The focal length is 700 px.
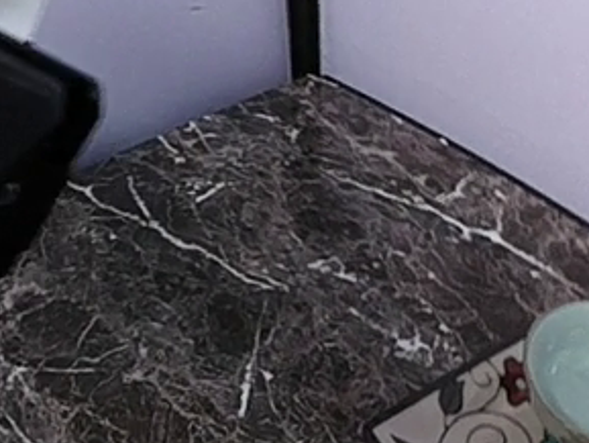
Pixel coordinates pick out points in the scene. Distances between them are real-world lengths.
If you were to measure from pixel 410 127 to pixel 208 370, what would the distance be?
40.4 cm

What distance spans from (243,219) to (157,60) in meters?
0.264

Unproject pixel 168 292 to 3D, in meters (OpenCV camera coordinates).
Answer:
(-0.105, 0.059, 0.572)

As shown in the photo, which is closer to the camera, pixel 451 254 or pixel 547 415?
pixel 547 415

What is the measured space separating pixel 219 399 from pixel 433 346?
0.553 feet

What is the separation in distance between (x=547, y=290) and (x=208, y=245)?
29.9 cm

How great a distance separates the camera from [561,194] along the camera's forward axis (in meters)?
0.689

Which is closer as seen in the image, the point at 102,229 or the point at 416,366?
the point at 416,366

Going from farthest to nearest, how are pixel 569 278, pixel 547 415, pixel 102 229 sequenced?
pixel 102 229
pixel 569 278
pixel 547 415

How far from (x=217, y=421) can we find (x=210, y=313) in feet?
0.354

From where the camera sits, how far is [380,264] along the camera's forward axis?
0.598 metres

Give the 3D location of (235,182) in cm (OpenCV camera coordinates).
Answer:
(-5.9, -3.9, 69.9)

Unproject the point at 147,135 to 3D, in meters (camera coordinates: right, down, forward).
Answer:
(-0.177, -0.106, 0.837)

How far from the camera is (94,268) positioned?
0.599 m

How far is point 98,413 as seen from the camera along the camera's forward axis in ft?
1.554

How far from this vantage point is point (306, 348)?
0.524 metres

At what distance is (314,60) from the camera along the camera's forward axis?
92.2 cm

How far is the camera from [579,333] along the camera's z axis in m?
0.452

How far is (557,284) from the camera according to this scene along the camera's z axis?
578mm

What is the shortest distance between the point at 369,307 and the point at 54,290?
0.269 metres

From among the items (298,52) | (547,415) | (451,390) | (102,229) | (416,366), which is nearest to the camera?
(547,415)

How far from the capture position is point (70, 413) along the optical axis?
0.471 meters

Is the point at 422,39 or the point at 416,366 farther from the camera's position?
the point at 422,39
